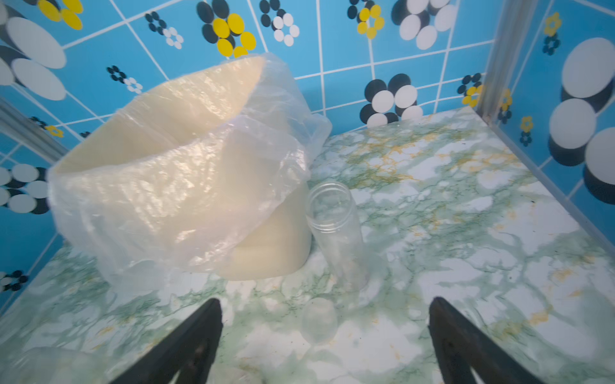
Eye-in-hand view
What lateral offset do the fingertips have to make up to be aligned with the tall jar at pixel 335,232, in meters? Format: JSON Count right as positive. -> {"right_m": 0.015}
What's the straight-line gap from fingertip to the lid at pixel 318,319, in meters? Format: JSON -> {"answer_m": 0.246}
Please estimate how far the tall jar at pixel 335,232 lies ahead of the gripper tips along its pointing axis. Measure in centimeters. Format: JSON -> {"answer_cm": 11.1}
